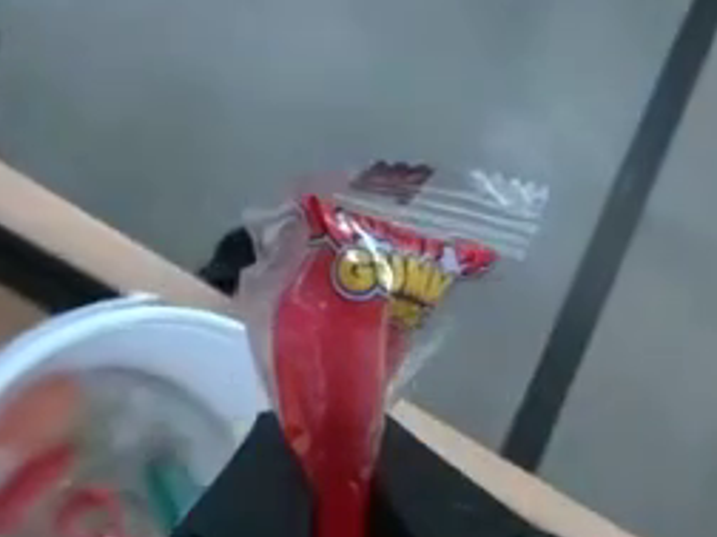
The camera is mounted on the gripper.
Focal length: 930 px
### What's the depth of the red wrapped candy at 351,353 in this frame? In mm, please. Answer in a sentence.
Along the camera's viewing axis, the red wrapped candy at 351,353 is 94 mm out.

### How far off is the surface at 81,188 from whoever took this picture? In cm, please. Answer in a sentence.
In camera coordinates, the surface at 81,188 has a depth of 123.3 cm.

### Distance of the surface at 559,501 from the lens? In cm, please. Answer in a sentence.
The distance between the lens and the surface at 559,501 is 46.3 cm.

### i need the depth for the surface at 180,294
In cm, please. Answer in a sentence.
The surface at 180,294 has a depth from the camera of 38.7 cm.

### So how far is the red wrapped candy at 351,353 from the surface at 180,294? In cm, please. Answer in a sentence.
Measured in 3D, the distance from the red wrapped candy at 351,353 to the surface at 180,294 is 30.3 cm.

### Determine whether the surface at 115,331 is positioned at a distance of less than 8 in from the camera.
No.

